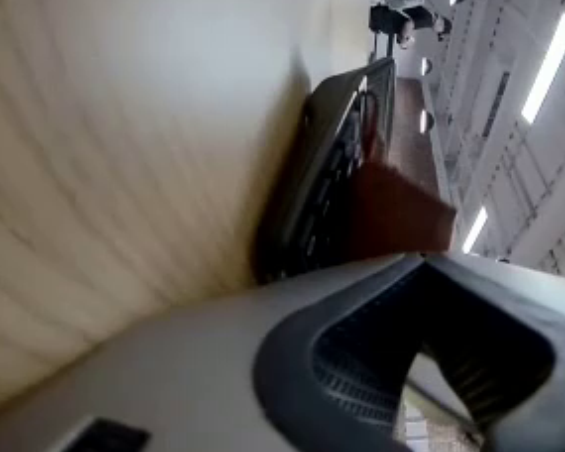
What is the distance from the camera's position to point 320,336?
0.085m

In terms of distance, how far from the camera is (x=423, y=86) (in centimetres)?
431.9

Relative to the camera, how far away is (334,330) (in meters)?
0.088

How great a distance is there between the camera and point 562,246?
2.418 meters

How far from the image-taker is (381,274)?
0.103m

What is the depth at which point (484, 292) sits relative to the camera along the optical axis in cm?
7.9

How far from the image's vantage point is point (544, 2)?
1691 millimetres

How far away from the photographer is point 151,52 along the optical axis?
4.8 cm
